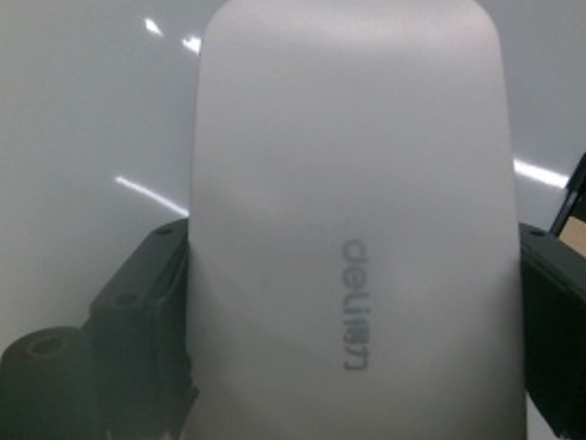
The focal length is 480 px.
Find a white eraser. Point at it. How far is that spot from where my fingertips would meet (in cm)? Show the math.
Where the fingertips would meet: at (338, 248), depth ≈ 11.2 cm
White eraser: at (355, 333), depth ≈ 8.2 cm
Ahead = object depth - fingertip depth = 8.2 - 11.2 = -3.0 cm
Right of the fingertips ≈ 0.1 cm
Down from the fingertips ≈ 1.3 cm
Straight-line distance = √(ahead² + right² + down²) = √((-3.0)² + 0.1² + 1.3²) = 3.3 cm
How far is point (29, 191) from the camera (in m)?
0.157
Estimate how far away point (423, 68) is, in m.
0.090
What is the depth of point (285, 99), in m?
0.090
